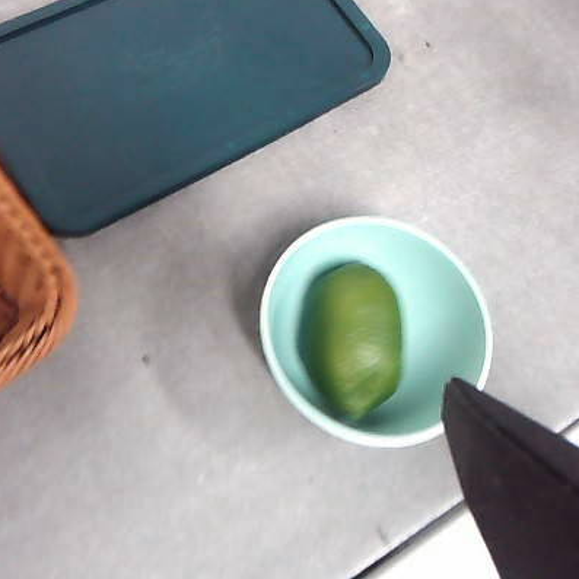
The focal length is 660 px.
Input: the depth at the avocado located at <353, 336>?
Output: 34.5 centimeters
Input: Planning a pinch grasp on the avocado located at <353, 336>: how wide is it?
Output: 5.1 centimeters
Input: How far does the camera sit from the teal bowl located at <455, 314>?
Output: 35.9 centimeters
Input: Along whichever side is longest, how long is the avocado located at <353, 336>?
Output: 8.4 centimeters
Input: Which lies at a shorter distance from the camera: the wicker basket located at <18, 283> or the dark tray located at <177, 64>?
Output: the wicker basket
